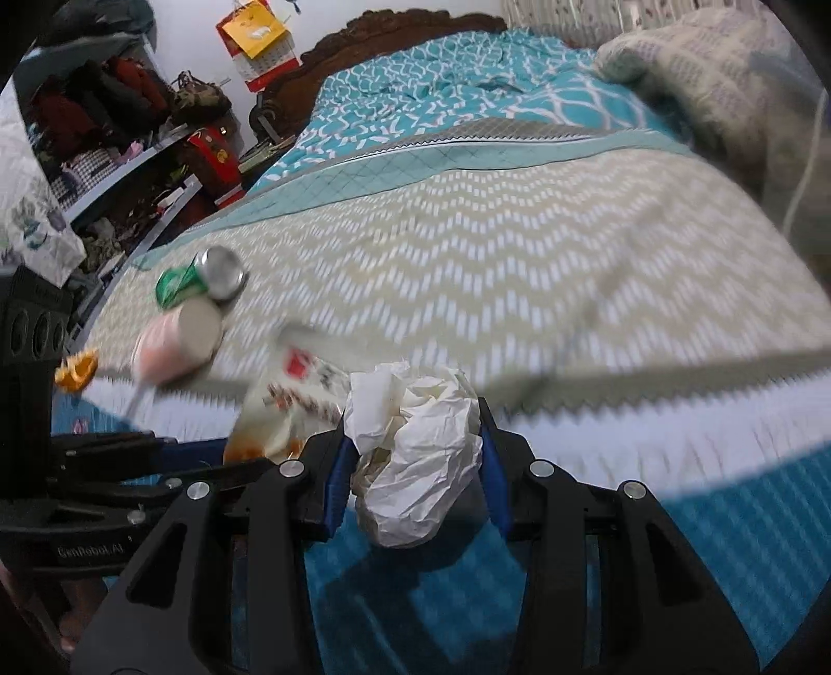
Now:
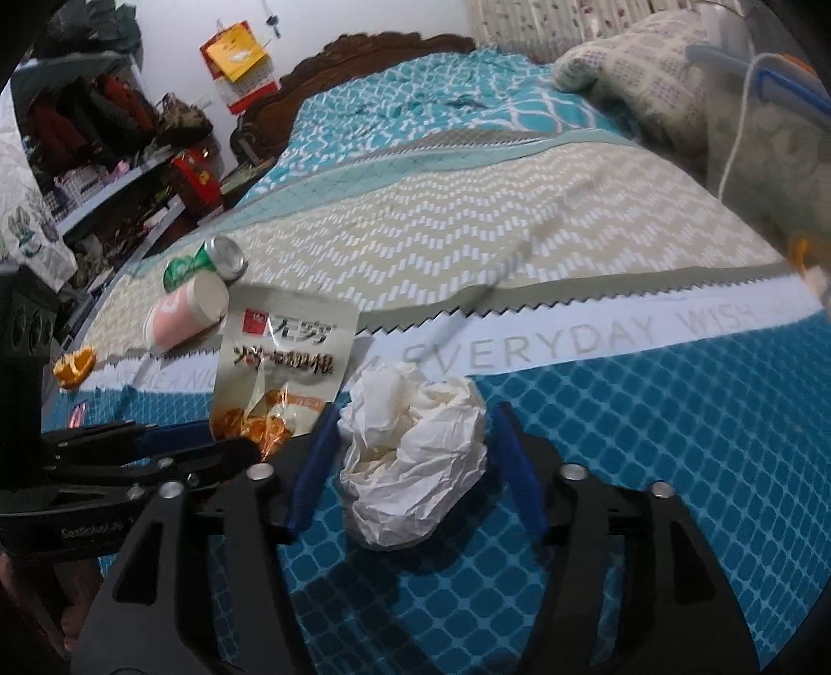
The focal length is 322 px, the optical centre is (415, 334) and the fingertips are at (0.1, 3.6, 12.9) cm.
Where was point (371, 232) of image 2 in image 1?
[391, 253]
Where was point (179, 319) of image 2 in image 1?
[166, 355]
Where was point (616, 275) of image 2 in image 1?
[694, 362]
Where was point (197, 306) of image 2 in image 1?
[183, 342]
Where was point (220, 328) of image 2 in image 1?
[214, 364]
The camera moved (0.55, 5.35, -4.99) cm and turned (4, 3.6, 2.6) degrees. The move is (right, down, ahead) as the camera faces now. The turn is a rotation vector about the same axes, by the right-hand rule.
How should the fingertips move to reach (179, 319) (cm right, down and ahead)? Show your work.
Same point in image 1: (166, 355)
Lens distortion: too large to triangulate
Depth ≈ 22.4 cm
Right of the camera ≈ -20.4 cm
Down from the camera ≈ -1.3 cm
From the fingertips = (right, down, depth) − fingertips = (-20.4, -1.3, 22.4) − (0.1, 3.6, 12.9) = (-20.5, -4.9, 9.5) cm
Would closing now pinch that exact spot? no
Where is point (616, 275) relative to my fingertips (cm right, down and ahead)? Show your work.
Same point in image 1: (694, 362)
Lens distortion: too large to triangulate
Depth ≈ 17.1 cm
Right of the camera ≈ 12.6 cm
Down from the camera ≈ -3.7 cm
From the fingertips = (right, down, depth) − fingertips = (12.6, -3.7, 17.1) − (0.1, 3.6, 12.9) = (12.5, -7.3, 4.2) cm
Would closing now pinch that exact spot? no
